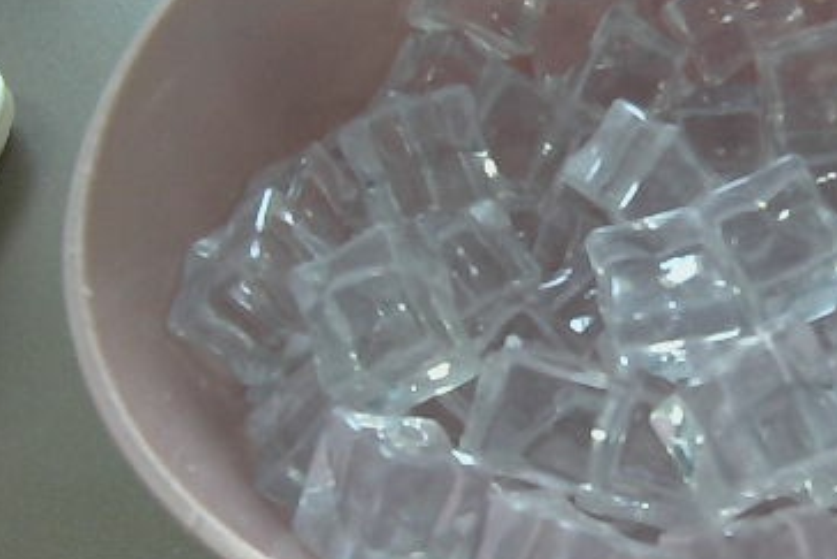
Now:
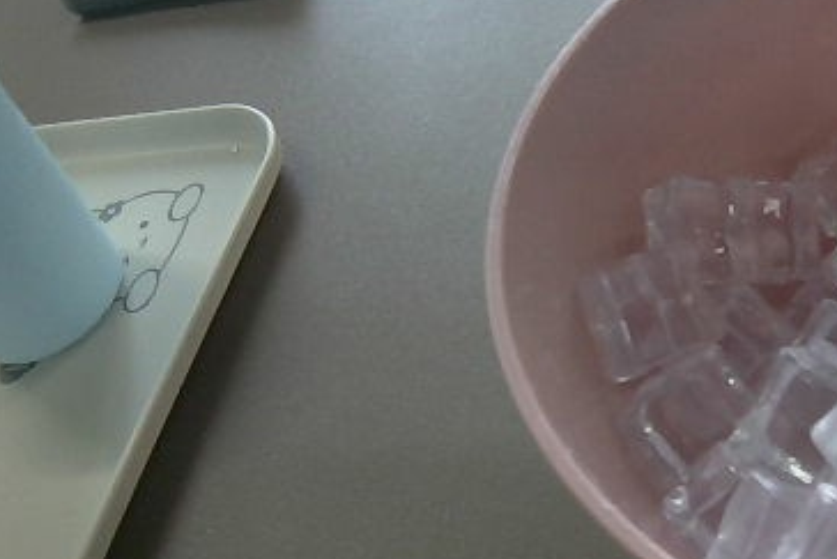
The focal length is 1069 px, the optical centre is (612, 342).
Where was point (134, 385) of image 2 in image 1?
out of view
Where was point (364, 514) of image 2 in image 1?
[79, 548]
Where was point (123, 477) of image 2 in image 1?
out of view
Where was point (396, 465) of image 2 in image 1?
[123, 489]
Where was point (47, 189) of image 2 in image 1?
out of view
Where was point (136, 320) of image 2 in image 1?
out of view
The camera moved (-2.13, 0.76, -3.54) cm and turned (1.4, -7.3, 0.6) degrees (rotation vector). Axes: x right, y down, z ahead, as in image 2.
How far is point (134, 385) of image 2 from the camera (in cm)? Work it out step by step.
Match in image 1: out of view, so can't triangulate
Depth by eye ≈ 33.4 cm
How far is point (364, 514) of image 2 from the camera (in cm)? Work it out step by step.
Match in image 1: (79, 548)
Lens distortion: small
Without the rotation = (79, 548) rotated by (-1.4, 7.3, -0.6) degrees = (240, 568)
Disparity in x = 240 − 364 = -124 px
Pixels from centre = 240 − 612 = -372 px
Depth = (focal length × move right − pixels from centre × move ahead) / disparity = (1069 × (-2.13) − (-372) × (-3.54)) / (-124) = (-2276.97 − 1316.88) / (-124) = -3593.85 / (-124) = 29.0 cm
